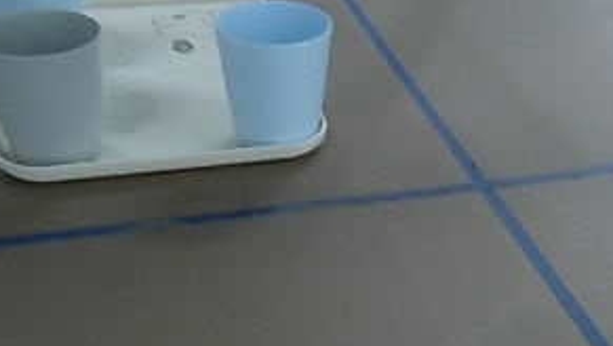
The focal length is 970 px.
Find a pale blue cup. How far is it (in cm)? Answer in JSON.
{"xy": [270, 39], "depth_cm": 66.8}
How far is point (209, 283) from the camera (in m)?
0.551
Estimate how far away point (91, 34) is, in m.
0.628
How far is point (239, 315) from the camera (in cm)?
52.9
